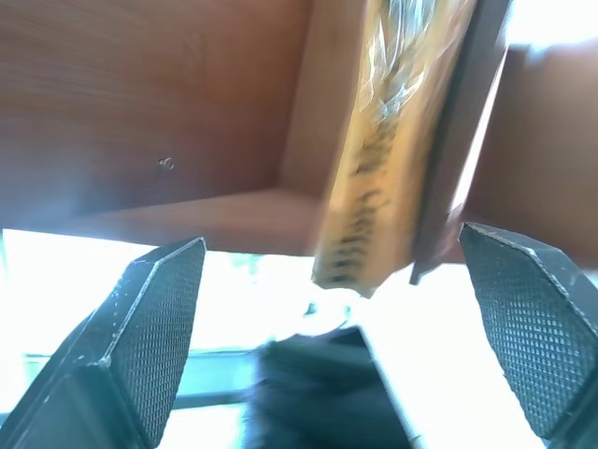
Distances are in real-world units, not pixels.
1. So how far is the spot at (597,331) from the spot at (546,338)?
0.010 meters.
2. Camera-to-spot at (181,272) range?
0.087 meters.
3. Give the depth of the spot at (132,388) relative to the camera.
0.064 meters.
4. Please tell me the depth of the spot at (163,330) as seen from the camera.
0.076 meters.
